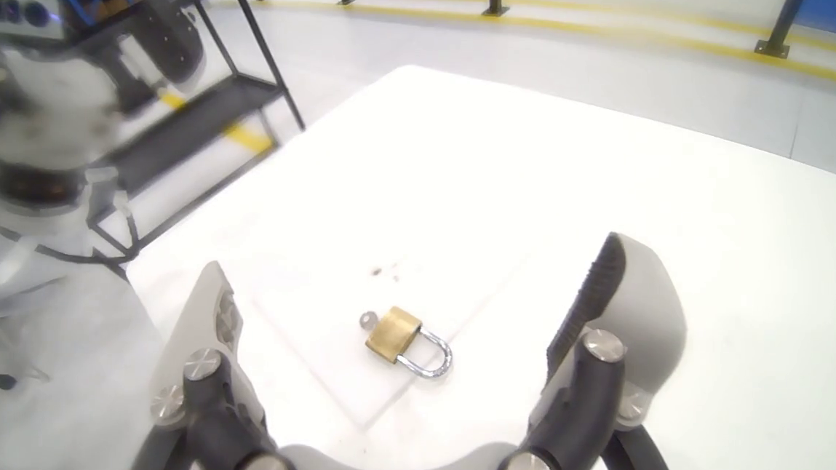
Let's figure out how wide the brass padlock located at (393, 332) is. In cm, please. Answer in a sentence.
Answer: The real width of the brass padlock located at (393, 332) is roughly 4.5 centimeters.
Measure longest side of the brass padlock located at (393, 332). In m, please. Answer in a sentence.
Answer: The span of the brass padlock located at (393, 332) along its longest direction is 0.096 meters.
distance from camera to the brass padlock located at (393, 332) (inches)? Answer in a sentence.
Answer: From where the picture was taken, the brass padlock located at (393, 332) is about 12.4 inches away.
